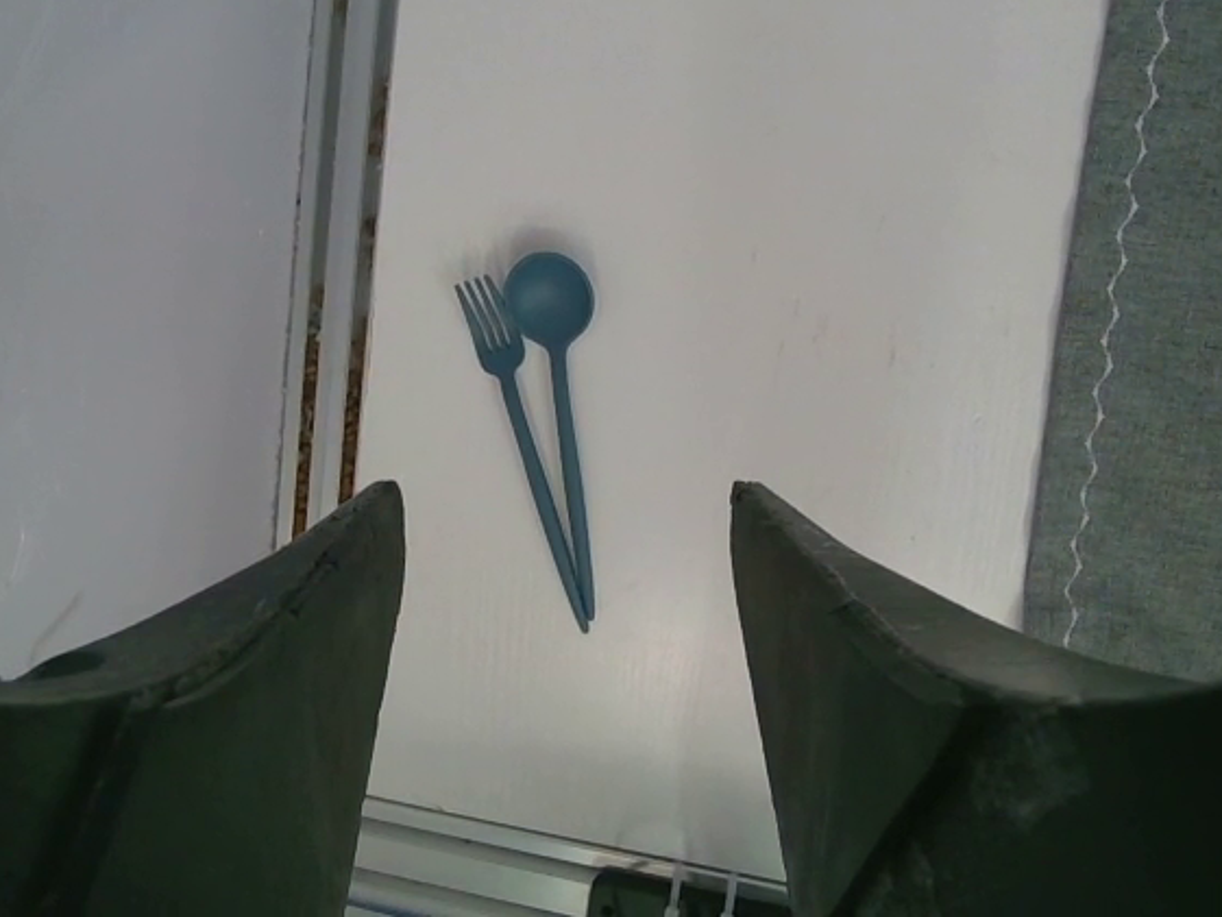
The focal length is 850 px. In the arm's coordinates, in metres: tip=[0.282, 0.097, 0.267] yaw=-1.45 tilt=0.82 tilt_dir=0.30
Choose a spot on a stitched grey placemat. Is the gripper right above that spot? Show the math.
Stitched grey placemat: at (1149, 534)
Spot straight below the gripper: (673, 395)
Gap right in the image ≈ 0.210 m
Gap up in the image ≈ -0.061 m
Image right, in the arm's axes = (cos(yaw), sin(yaw)) = (cos(-1.45), sin(-1.45)) = (0.121, -0.993)
Image up, in the arm's axes = (-sin(yaw), cos(yaw)) = (0.993, 0.121)
Move = gap right * image right + gap up * image up = 0.210 * (0.121, -0.993) + (-0.061) * (0.993, 0.121) = (-0.035, -0.216) m
Target = tip + move = (0.282, 0.097) + (-0.035, -0.216) = (0.247, -0.119) m
Length of the move = sqrt((-0.035)^2 + (-0.216)^2) = 0.219 m
Lined up (within 0.02 m)? 0.219 >= 0.02, so no
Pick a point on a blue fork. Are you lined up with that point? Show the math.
Blue fork: at (495, 334)
Spot straight below the gripper: (673, 395)
Gap right in the image ≈ -0.084 m
Gap up in the image ≈ 0.029 m
Image right, in the arm's axes = (cos(yaw), sin(yaw)) = (cos(-1.45), sin(-1.45)) = (0.121, -0.993)
Image up, in the arm's axes = (-sin(yaw), cos(yaw)) = (0.993, 0.121)
Move = gap right * image right + gap up * image up = -0.084 * (0.121, -0.993) + 0.029 * (0.993, 0.121) = (0.019, 0.087) m
Target = tip + move = (0.282, 0.097) + (0.019, 0.087) = (0.301, 0.184) m
Length of the move = sqrt(0.019^2 + 0.087^2) = 0.089 m
Lined up (within 0.02 m)? 0.089 >= 0.02, so no
